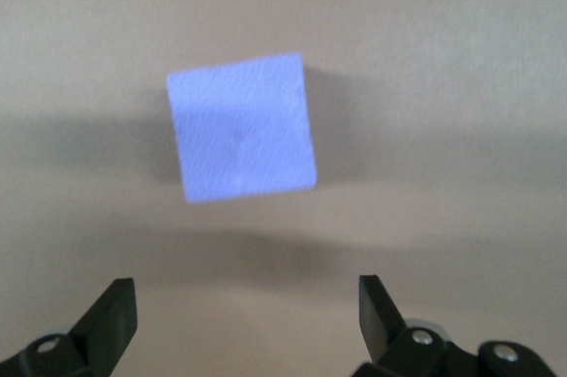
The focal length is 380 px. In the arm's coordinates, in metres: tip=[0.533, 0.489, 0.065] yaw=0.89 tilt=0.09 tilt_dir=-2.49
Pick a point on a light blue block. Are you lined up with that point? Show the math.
Light blue block: at (239, 113)
Where the gripper would land: (264, 232)
Gap right in the picture ≈ -0.004 m
Gap up in the picture ≈ 0.073 m
Picture right, in the arm's axes = (cos(yaw), sin(yaw)) = (cos(0.89), sin(0.89)) = (0.629, 0.777)
Picture up, in the arm's axes = (-sin(yaw), cos(yaw)) = (-0.777, 0.629)
Move = gap right * picture right + gap up * picture up = -0.004 * (0.629, 0.777) + 0.073 * (-0.777, 0.629) = (-0.059, 0.043) m
New position = tip + move = (0.533, 0.489) + (-0.059, 0.043) = (0.474, 0.532) m
Length of the move = sqrt((-0.059)^2 + 0.043^2) = 0.073 m
Lined up (within 0.02 m)? 0.073 >= 0.02, so no
